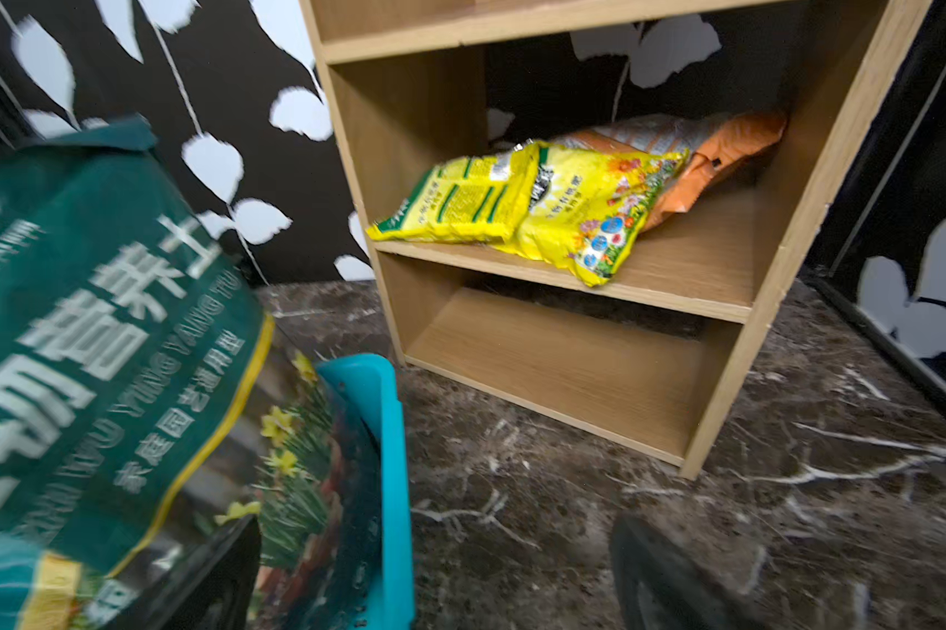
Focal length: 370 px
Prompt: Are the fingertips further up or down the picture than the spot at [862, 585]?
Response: up

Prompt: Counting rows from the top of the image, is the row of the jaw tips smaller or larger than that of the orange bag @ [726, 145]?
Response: larger

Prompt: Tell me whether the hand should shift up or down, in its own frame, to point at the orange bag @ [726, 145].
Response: up

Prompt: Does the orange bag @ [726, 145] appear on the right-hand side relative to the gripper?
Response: yep

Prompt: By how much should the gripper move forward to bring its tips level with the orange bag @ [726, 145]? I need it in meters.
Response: 0.203 m

